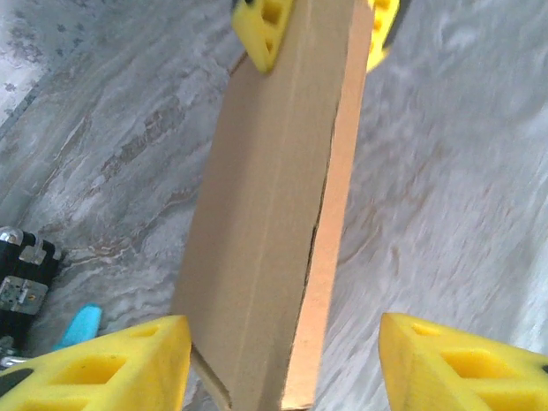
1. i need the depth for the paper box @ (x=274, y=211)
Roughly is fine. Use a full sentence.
The camera is separated from the paper box @ (x=274, y=211) by 141 millimetres.
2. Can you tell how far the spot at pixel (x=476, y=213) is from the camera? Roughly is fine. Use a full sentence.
The range from the camera to the spot at pixel (x=476, y=213) is 263 millimetres.
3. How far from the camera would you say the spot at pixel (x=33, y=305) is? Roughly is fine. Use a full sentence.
The distance from the camera to the spot at pixel (x=33, y=305) is 306 millimetres.
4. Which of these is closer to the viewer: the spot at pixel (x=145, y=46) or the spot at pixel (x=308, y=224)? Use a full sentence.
Looking at the spot at pixel (x=145, y=46) and the spot at pixel (x=308, y=224), the camera sits closer to the spot at pixel (x=308, y=224).
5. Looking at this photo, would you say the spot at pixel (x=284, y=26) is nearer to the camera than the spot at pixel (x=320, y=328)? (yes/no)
no
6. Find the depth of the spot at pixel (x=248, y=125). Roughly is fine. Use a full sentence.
The camera is separated from the spot at pixel (x=248, y=125) by 198 millimetres.
